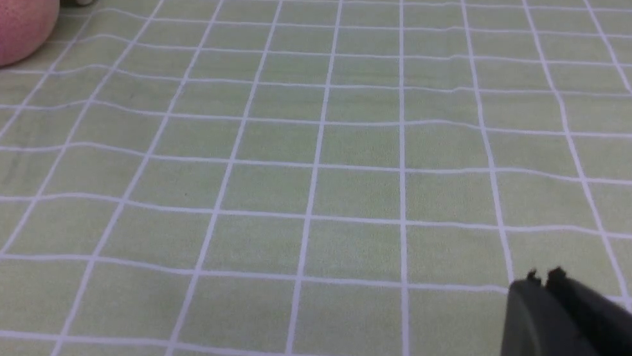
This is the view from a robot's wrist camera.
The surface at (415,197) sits 304 millimeters from the camera.
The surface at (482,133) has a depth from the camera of 339 millimeters.
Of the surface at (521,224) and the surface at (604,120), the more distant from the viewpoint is the surface at (604,120).
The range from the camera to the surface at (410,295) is 261 millimeters.
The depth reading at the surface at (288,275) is 271 millimeters.
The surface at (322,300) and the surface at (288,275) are 21 millimeters apart.
